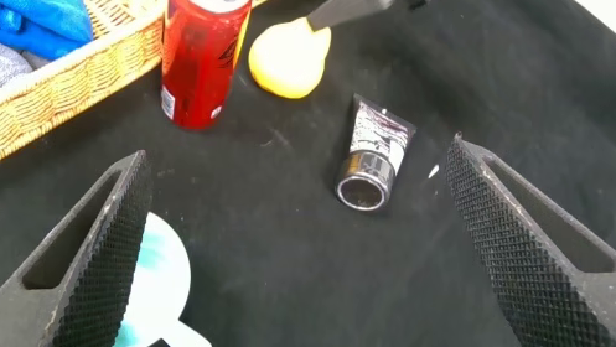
> Estimate the distance from the camera to the surface at x=208, y=248. Report lengths in cm.
31.3 cm
> Could you work out the distance between the surface at x=527, y=84 and the surface at x=275, y=156 in cm?
37.7 cm
> Q: distance between the surface at x=93, y=81 and the surface at x=60, y=243 in cm?
27.3 cm
> The surface at x=93, y=81 and the surface at x=275, y=156: which one is nearer to the camera?
the surface at x=93, y=81
> Between the surface at x=161, y=110 and the surface at x=60, y=243, what's closest to the camera?
the surface at x=60, y=243
